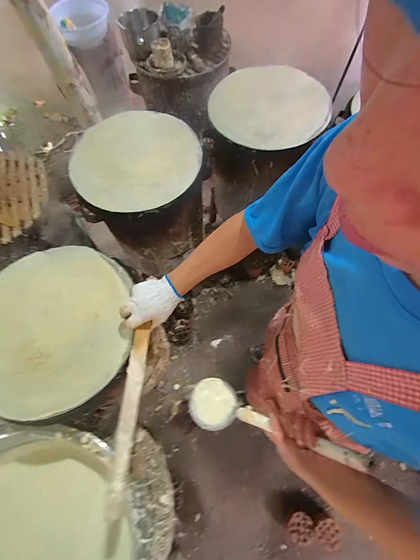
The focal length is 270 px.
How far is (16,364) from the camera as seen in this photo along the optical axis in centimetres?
58.4

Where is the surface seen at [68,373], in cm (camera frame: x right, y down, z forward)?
(-30.2, 20.0, 58.0)

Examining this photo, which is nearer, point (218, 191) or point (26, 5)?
point (218, 191)

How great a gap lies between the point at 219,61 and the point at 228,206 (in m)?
0.541

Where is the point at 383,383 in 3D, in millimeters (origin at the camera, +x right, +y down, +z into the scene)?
(142, 84, 222)

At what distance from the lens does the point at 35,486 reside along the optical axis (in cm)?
71.0

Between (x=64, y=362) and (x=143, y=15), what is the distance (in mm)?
1143

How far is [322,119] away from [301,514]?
1424 millimetres

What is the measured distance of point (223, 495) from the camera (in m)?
1.142

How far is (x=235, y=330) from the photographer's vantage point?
4.678 ft

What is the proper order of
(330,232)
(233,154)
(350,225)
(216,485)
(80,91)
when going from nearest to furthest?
(350,225)
(330,232)
(233,154)
(216,485)
(80,91)

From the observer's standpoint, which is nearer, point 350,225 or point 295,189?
point 350,225

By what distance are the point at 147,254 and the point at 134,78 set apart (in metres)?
0.738

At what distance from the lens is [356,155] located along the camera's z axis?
0.120m

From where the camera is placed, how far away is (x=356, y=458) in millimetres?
345

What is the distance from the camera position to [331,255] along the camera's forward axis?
0.311 m

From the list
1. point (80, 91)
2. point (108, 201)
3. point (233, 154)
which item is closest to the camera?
point (108, 201)

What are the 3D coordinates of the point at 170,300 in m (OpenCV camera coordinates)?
(-0.081, 0.042, 0.563)

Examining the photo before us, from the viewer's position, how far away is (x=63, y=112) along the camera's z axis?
2182 mm

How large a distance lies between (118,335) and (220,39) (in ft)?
3.633

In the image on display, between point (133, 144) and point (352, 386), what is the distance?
0.861 meters

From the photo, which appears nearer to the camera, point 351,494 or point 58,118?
point 351,494

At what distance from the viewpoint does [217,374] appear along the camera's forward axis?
51.69 inches
